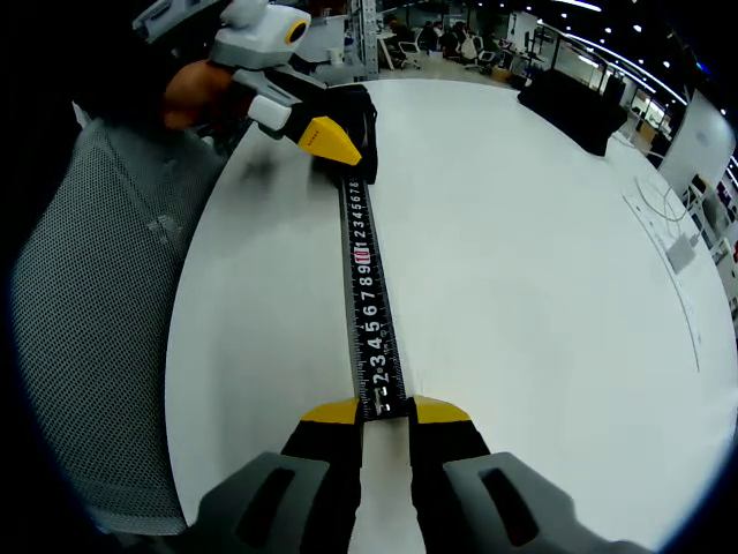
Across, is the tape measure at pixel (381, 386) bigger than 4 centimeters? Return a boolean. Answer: False
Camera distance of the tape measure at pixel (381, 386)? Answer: About 11.7 centimeters from the camera.
